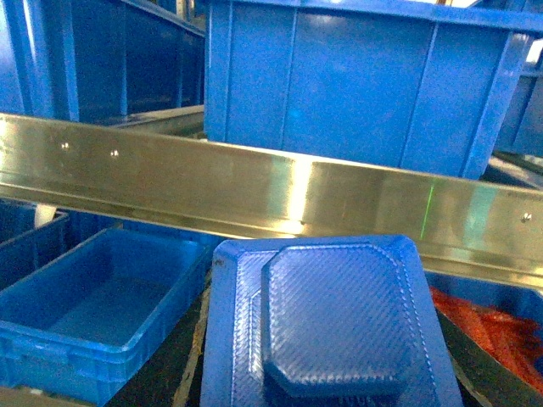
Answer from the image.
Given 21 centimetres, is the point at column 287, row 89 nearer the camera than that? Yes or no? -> no
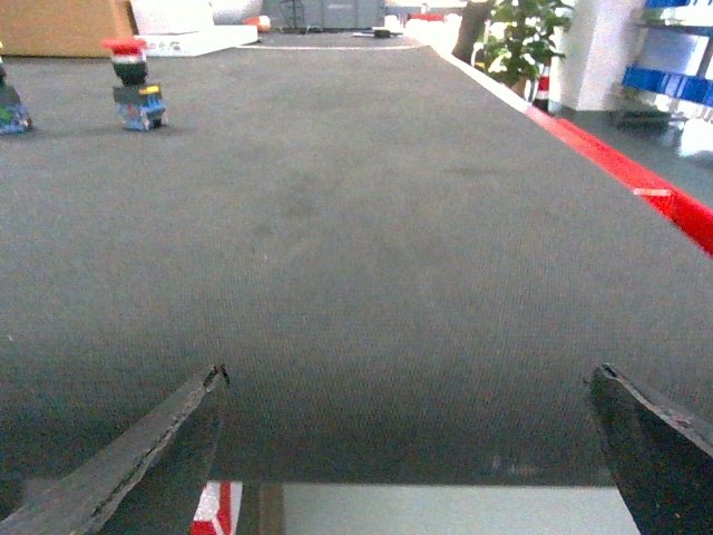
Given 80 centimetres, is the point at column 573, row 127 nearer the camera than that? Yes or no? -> yes
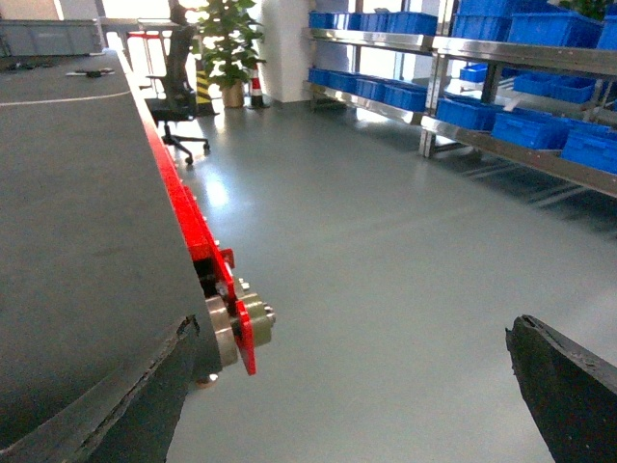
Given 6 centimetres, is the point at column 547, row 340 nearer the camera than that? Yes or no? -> no
